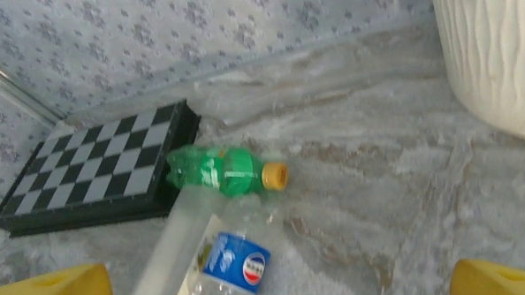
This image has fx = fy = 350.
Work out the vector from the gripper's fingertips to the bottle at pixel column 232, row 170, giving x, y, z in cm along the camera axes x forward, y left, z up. 28.9, 5.1, 1.1
